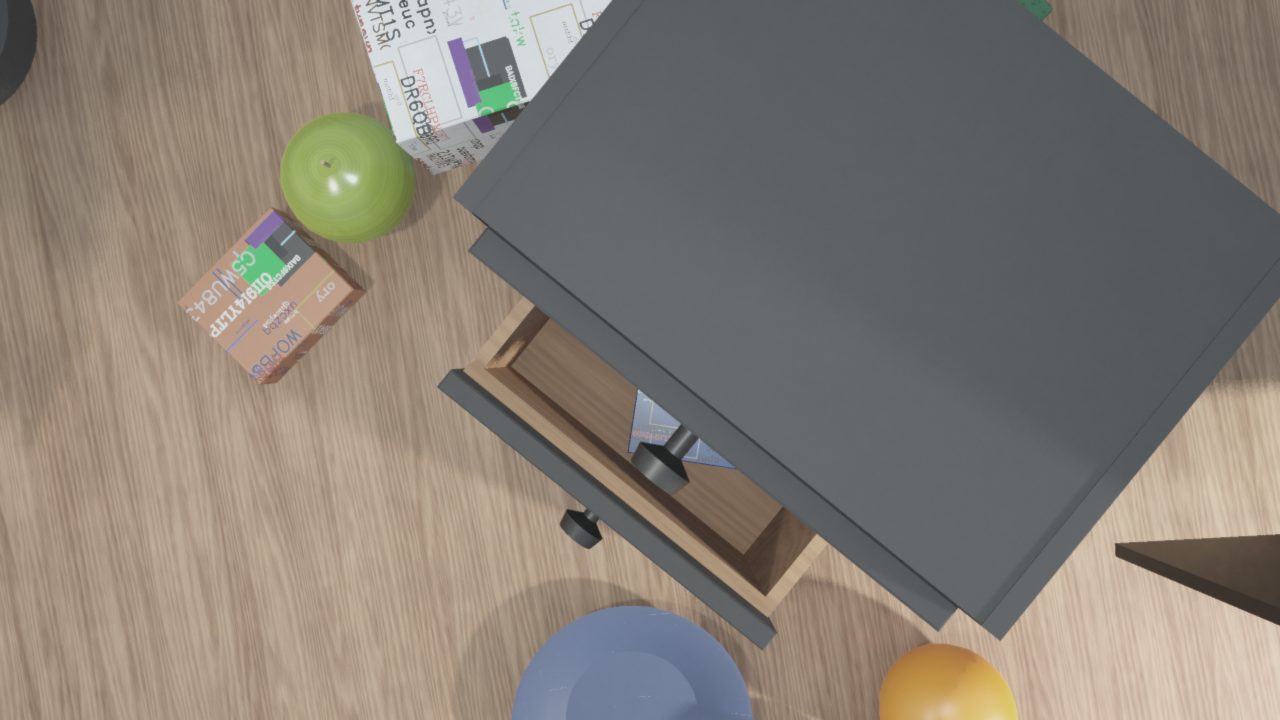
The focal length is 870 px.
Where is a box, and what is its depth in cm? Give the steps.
Pixel: (271, 297)
Edges: (221, 346), (321, 247)
Apparent size = √((321 - 221)² + (346 - 247)²) = 141 px
Physical size ≈ 9.1 cm
Depth = focal length × physical size / apparent size = 870 × 9.1 / 141 = 56.1 cm
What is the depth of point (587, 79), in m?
0.303
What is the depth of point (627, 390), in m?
0.580
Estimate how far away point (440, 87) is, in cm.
50.1
